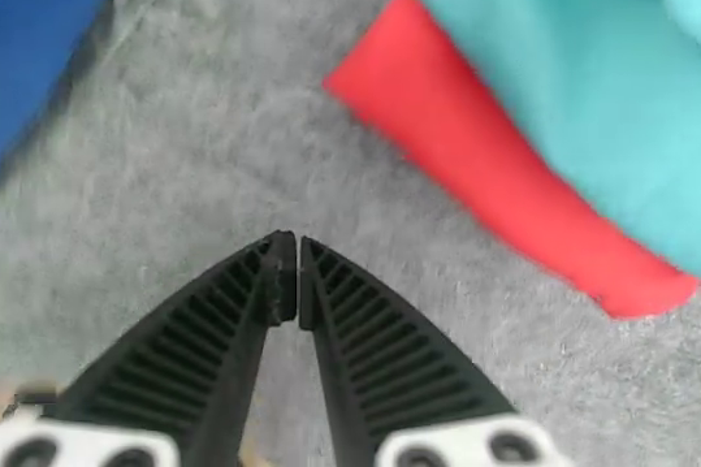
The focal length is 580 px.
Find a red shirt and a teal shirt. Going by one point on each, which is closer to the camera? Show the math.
Red shirt: at (470, 156), depth ≈ 20.1 cm
Teal shirt: at (613, 64), depth ≈ 18.0 cm
Compare the depths: 18.0 < 20.1
Closer: teal shirt
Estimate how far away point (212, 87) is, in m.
0.224
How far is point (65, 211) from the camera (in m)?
0.222
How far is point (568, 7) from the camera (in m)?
0.179
